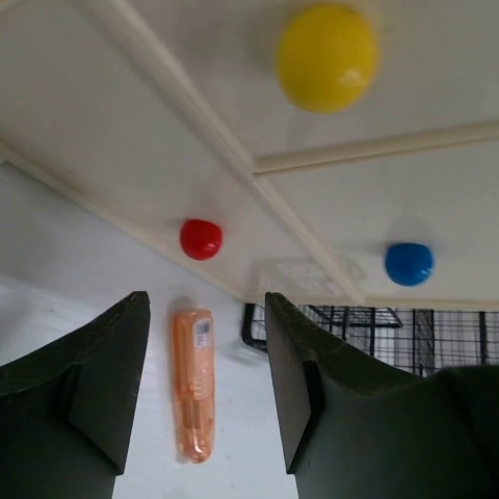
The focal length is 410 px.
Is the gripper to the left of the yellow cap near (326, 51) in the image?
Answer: Yes
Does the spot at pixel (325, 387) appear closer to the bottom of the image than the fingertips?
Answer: Yes
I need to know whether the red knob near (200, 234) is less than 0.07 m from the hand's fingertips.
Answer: Yes
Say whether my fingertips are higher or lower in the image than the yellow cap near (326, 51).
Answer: Lower
